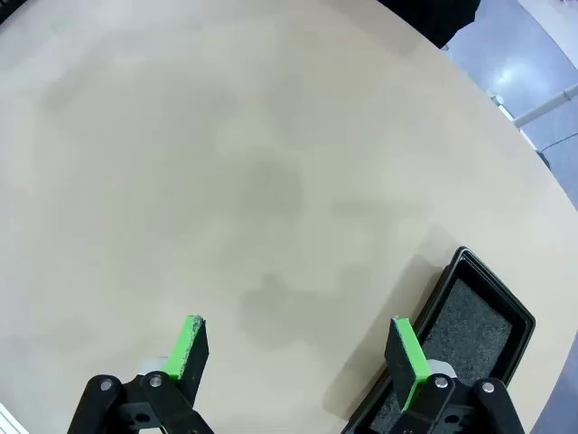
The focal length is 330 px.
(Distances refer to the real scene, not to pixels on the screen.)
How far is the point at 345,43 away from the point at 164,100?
0.611ft

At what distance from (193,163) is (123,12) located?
0.204 meters

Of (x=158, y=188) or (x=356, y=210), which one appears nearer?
(x=158, y=188)

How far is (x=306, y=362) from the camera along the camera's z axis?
0.239 metres

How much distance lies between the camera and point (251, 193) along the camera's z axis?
0.834ft

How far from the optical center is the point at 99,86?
248 millimetres

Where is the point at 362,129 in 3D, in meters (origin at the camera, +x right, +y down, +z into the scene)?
(0.065, -0.084, 0.279)

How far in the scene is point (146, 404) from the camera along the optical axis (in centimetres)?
7.9

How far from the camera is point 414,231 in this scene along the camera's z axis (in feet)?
0.890

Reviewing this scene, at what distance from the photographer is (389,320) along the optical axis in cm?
25.4

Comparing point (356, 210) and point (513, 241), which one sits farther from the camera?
point (513, 241)

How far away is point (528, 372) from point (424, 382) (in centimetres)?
31.2

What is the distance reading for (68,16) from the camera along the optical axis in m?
0.252

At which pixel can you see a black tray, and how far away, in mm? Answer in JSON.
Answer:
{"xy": [469, 334], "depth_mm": 250}

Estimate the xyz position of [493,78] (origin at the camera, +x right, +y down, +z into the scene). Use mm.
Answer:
(905, -644, 1147)

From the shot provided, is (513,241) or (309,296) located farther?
(513,241)

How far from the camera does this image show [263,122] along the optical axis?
26.6 centimetres

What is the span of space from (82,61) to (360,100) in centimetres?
27.8
